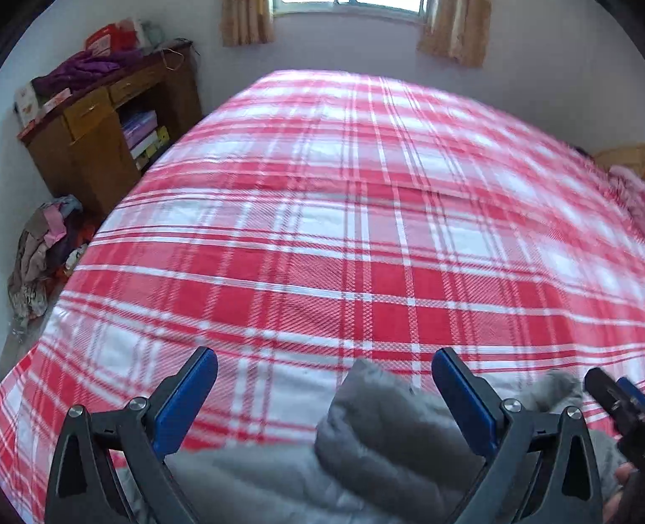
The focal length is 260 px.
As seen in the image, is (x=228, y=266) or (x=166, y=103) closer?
(x=228, y=266)

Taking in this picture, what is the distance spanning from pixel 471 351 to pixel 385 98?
60.5 centimetres

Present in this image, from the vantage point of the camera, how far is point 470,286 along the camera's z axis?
0.21 meters

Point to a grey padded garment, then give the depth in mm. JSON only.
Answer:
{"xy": [363, 442], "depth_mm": 109}

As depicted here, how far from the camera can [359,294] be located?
0.20 m

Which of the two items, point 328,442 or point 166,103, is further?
point 166,103

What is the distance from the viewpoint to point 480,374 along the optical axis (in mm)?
164

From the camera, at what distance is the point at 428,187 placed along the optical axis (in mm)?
302

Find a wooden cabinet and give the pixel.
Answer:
(98, 149)

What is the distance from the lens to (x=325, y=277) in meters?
0.21

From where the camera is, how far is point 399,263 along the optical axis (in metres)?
0.23

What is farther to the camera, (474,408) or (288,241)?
(288,241)

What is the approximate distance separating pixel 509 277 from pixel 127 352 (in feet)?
1.20

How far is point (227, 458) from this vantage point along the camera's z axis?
0.11m

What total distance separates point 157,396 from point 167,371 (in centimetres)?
11.3

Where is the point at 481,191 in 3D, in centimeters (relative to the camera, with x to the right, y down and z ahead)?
(22.3, -10.2, 30.8)

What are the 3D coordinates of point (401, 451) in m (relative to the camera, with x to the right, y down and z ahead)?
(0.041, 0.096, 0.101)

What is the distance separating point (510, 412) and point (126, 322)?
0.26 m

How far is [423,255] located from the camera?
23.3cm
